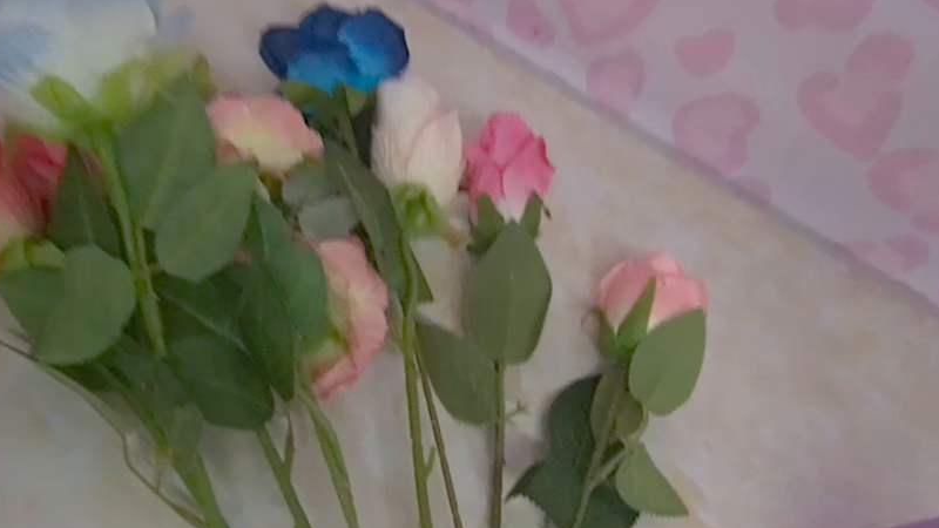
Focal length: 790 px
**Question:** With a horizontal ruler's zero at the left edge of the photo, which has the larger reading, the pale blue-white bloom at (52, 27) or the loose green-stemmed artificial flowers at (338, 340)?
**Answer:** the loose green-stemmed artificial flowers

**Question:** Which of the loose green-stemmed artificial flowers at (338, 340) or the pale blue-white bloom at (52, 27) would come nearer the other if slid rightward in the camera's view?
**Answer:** the pale blue-white bloom

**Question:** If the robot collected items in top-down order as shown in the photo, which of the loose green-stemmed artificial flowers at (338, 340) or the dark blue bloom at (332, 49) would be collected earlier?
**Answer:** the dark blue bloom

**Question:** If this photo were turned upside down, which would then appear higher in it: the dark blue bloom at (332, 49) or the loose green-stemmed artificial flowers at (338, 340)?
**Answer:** the loose green-stemmed artificial flowers

